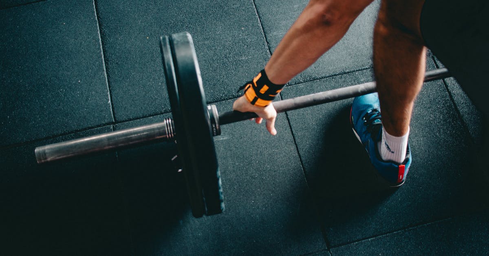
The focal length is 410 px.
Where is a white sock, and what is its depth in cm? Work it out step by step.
Pixel: (393, 146)
Endpoints: (383, 126), (396, 162)
Size in the image = sqrt((396 - 383)^2 + (162 - 126)^2) = 38 px
Real size: about 11.1 cm
Depth = focal length * real size / size in the image = 410 * 11.1 / 38 = 119.8 cm
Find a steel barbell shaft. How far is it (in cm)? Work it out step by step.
Pixel: (223, 118)
Endpoints: (35, 153), (449, 74)
Size in the image = sqrt((449 - 35)^2 + (153 - 74)^2) = 421 px
Real size: about 106.1 cm
Depth = focal length * real size / size in the image = 410 * 106.1 / 421 = 103.3 cm
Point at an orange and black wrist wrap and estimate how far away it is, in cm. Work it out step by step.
Pixel: (261, 90)
Endpoints: (238, 90), (284, 85)
Size in the image = sqrt((284 - 238)^2 + (90 - 85)^2) = 46 px
Real size: about 11.3 cm
Depth = focal length * real size / size in the image = 410 * 11.3 / 46 = 100.7 cm
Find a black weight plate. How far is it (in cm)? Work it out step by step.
Pixel: (196, 122)
Endpoints: (178, 34), (215, 213)
Size in the image = sqrt((215 - 178)^2 + (213 - 34)^2) = 183 px
Real size: about 38.6 cm
Depth = focal length * real size / size in the image = 410 * 38.6 / 183 = 86.5 cm
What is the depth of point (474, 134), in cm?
138.8
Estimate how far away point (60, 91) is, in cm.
142.4
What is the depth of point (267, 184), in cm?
133.3
